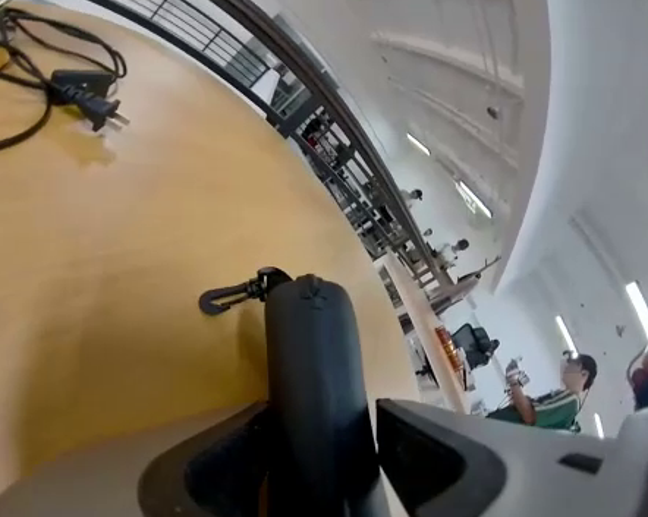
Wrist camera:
Query: Depth reading at the spot at [242, 296]? Answer in mm. A rough figure will do.
Result: 152 mm from the camera.
Query: Find the depth of the spot at [118, 353]. Answer in mm. A rough figure will do.
Result: Depth: 67 mm.
Query: How far apart are the spot at [118, 353] and the spot at [427, 336] in real space, point to point? Answer in mm. A rough figure will do.
Result: approx 1158 mm
